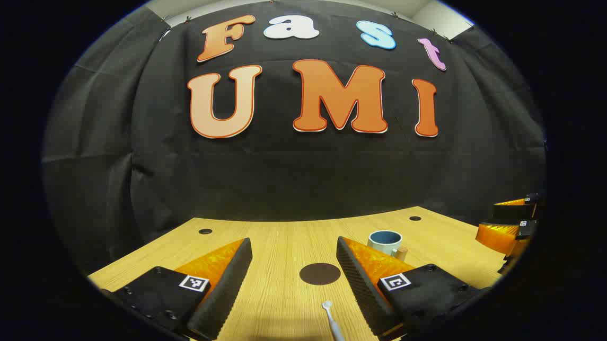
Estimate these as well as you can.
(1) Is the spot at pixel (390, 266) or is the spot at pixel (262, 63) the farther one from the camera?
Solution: the spot at pixel (262, 63)
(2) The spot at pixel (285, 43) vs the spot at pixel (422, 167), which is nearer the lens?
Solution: the spot at pixel (285, 43)
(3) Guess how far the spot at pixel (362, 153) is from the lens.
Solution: 63.3 cm
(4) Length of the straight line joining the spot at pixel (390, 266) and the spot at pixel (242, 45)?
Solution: 83.6 cm
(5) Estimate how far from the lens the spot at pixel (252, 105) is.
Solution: 55.1 cm
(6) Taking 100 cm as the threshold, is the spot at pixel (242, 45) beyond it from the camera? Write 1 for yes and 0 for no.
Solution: 0
